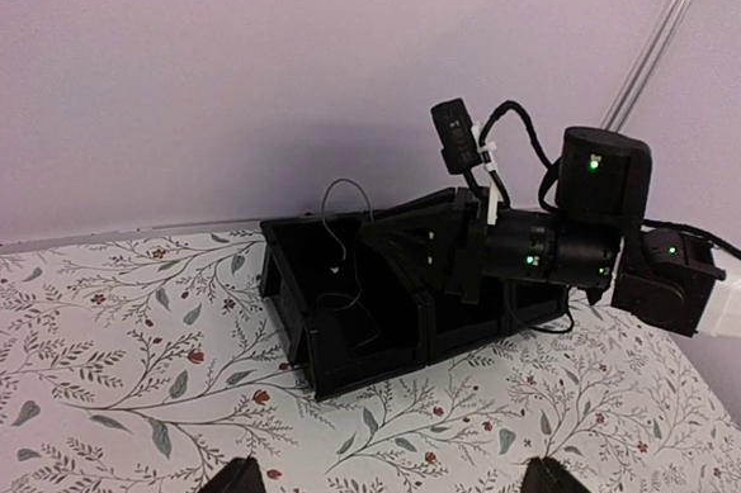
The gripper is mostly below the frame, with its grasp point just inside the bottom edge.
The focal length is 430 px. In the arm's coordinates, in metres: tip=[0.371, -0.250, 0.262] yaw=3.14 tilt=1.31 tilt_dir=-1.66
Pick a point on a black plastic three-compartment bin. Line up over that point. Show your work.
Black plastic three-compartment bin: pixel (402, 326)
Going straight down, the gripper lands: below the image
Offset right in the image ≈ 0.083 m
Offset up in the image ≈ 0.244 m
Image right, in the arm's axes = (cos(yaw), sin(yaw)) = (cos(3.14), sin(3.14)) = (-1.000, 0.002)
Image up, in the arm's axes = (-sin(yaw), cos(yaw)) = (-0.002, -1.000)
Move = offset right × image right + offset up × image up = 0.083 × (-1.000, 0.002) + 0.244 × (-0.002, -1.000) = (-0.083, -0.244) m
Goal = tip + move = (0.371, -0.250) + (-0.083, -0.244) = (0.288, -0.494) m
Length of the move = √((-0.083)² + (-0.244)²) = 0.258 m
Already lined up (within 0.02 m)? 0.258 ≥ 0.02, so no
